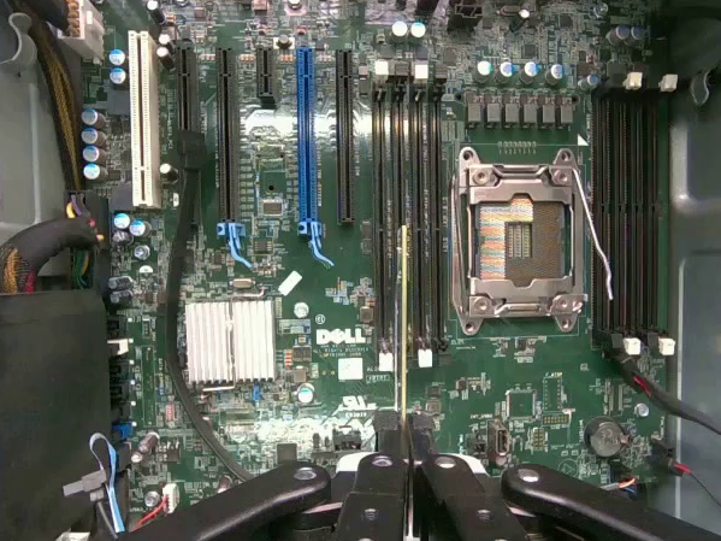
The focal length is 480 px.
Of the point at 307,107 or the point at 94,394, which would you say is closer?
the point at 94,394

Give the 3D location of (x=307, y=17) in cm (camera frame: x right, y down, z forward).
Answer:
(-2.8, -13.5, 25.5)

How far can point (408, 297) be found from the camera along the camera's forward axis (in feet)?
0.84

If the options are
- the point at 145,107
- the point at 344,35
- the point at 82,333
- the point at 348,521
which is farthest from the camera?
the point at 344,35

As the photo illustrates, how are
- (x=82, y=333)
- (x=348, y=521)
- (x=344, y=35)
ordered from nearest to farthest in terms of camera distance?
(x=348, y=521)
(x=82, y=333)
(x=344, y=35)

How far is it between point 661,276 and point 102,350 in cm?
30.1

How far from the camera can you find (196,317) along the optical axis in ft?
0.81

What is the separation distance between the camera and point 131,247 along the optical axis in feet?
0.82

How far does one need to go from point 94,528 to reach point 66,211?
152mm

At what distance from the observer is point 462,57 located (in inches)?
10.27

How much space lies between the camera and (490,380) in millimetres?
264

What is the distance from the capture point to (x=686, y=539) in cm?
7.7

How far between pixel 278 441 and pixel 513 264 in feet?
0.53

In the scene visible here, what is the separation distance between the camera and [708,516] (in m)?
0.25

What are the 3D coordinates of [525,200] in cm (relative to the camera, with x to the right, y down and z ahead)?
(9.1, -3.9, 26.1)

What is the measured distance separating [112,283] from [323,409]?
12.6cm

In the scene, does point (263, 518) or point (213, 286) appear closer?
point (263, 518)

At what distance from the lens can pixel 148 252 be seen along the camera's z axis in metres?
0.25

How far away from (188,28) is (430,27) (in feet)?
0.42

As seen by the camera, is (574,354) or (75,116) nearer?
(75,116)

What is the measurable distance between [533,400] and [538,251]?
0.09m

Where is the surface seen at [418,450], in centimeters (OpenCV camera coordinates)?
(1.5, 4.8, 12.4)

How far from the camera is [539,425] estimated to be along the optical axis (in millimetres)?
267
